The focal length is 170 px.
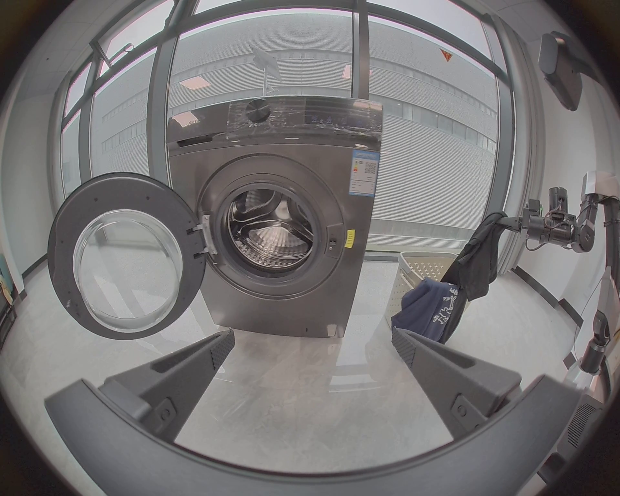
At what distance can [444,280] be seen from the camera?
50.3 centimetres

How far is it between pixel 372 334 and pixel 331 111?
0.838 metres

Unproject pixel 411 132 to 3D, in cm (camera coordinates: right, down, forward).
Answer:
(71.7, -81.2, 92.3)

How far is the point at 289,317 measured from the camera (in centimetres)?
60.3

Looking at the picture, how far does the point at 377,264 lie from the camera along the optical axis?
125.2 centimetres

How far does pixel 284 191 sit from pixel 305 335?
0.574 metres

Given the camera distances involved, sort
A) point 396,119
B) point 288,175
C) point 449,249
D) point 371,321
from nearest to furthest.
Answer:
point 288,175 → point 371,321 → point 396,119 → point 449,249

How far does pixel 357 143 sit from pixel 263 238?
570mm

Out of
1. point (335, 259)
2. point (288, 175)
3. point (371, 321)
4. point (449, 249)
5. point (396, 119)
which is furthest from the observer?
point (449, 249)

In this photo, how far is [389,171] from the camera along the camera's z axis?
1.071m

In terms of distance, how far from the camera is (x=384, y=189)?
3.721 feet

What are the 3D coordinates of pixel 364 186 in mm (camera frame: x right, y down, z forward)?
(135, -150, 391)

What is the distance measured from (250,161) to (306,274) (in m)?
0.358

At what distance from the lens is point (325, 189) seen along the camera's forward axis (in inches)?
15.86

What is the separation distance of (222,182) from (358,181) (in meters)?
0.358

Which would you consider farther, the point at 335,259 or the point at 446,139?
the point at 446,139

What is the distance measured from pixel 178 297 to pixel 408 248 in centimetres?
159.6

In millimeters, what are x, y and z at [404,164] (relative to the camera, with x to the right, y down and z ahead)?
(679, -596, 1038)

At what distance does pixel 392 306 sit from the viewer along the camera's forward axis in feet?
2.312

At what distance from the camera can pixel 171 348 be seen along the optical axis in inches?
20.82

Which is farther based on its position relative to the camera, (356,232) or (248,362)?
(248,362)

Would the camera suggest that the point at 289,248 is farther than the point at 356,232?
Yes

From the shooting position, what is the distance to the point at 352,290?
0.537m
